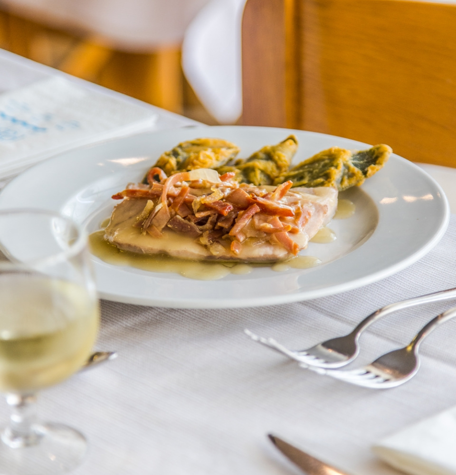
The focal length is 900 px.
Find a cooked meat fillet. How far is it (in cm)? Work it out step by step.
Position in the image: (218, 220)
Endpoints: (110, 220), (330, 218)
Size in the image = √((330 - 110)² + (220 - 218)²) = 220 px
Real size ≈ 13.3 cm
Distance = focal length × real size / size in the image = 900 × 13.3 / 220 = 54.4 cm
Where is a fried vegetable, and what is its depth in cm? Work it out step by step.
Position in the image: (337, 168)
Endpoints: (274, 180), (388, 157)
Size in the image = √((388 - 274)² + (180 - 157)²) = 116 px
Real size ≈ 8.0 cm
Distance = focal length × real size / size in the image = 900 × 8.0 / 116 = 62.1 cm
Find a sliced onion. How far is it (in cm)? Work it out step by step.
Position in the image: (204, 175)
Endpoints: (188, 173), (219, 177)
Size in the image = √((219 - 188)² + (177 - 173)²) = 31 px
Real size ≈ 2.0 cm
Distance = focal length × real size / size in the image = 900 × 2.0 / 31 = 58.1 cm
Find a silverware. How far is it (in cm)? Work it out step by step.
Position in the image: (98, 358)
Endpoints: (79, 370), (116, 351)
Size in the image = √((116 - 79)² + (370 - 351)²) = 42 px
Real size ≈ 2.0 cm
Distance = focal length × real size / size in the image = 900 × 2.0 / 42 = 42.9 cm
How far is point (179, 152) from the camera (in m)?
0.641
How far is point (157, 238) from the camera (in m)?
0.538
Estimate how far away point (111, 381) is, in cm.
42.9
